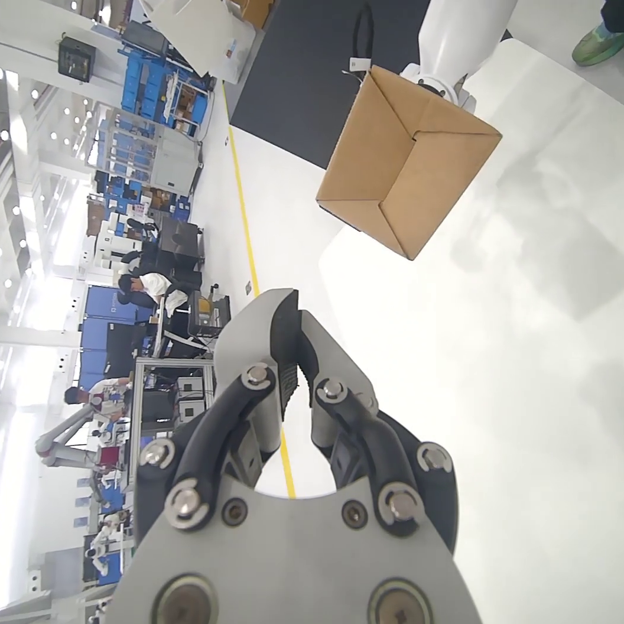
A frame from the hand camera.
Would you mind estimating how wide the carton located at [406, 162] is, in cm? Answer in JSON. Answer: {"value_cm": 8.2}
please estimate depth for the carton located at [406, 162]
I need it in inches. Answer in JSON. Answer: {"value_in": 6.6}
